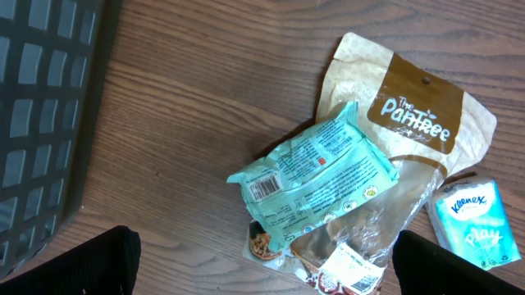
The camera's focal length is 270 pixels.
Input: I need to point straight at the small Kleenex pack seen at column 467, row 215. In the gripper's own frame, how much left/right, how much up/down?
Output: 17.3 centimeters to the right; 7.6 centimeters down.
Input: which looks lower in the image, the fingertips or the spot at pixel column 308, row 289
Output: The spot at pixel column 308, row 289.
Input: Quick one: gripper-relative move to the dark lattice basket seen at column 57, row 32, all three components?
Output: 14.3 centimeters to the left; 6.4 centimeters up; 13.0 centimeters forward.
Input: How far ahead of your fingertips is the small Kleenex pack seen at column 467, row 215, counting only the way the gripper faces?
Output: 10.4 centimeters.
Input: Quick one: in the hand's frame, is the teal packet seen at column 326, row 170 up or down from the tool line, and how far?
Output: 3.8 centimeters down.
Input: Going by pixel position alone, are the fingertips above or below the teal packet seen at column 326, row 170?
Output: Below.
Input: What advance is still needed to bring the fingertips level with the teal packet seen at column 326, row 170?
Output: 11.3 centimeters.
